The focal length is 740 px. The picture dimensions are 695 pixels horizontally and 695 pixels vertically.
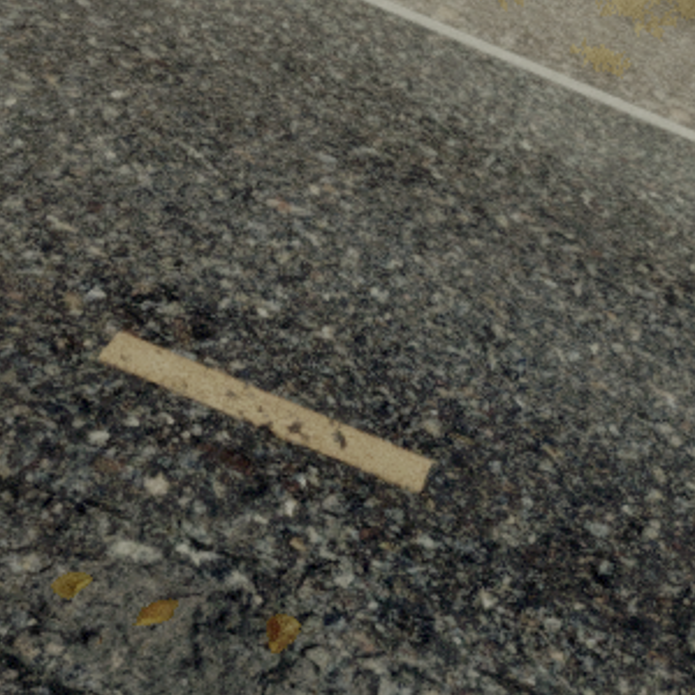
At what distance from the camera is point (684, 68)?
620 cm

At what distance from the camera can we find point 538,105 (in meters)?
5.19

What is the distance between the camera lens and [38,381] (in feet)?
10.7

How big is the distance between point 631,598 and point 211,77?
3.74m

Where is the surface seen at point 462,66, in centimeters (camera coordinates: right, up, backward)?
(84, 195, -533)

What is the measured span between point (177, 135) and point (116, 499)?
218 centimetres

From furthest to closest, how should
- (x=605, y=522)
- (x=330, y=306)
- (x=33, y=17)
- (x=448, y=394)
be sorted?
(x=33, y=17) > (x=330, y=306) > (x=448, y=394) > (x=605, y=522)

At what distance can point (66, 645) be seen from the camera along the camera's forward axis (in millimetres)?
2647

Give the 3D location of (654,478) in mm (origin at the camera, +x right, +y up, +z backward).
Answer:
(1478, -632, -3350)

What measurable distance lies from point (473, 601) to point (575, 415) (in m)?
1.12

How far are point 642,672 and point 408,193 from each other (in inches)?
111

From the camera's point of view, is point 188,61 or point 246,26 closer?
point 188,61

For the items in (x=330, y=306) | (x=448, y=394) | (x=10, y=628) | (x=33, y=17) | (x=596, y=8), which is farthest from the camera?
(x=596, y=8)

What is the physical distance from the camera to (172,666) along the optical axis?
264 centimetres

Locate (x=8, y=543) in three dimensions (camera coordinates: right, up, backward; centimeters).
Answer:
(-122, -73, -284)

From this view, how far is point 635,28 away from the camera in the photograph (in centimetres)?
639

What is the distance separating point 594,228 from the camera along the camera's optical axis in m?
4.43

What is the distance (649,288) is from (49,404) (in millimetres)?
3169

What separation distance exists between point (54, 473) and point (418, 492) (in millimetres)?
1447

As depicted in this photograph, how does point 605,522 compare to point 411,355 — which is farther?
point 411,355

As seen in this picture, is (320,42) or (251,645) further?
(320,42)

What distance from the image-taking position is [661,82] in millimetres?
6008

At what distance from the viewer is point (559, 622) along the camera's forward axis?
287cm
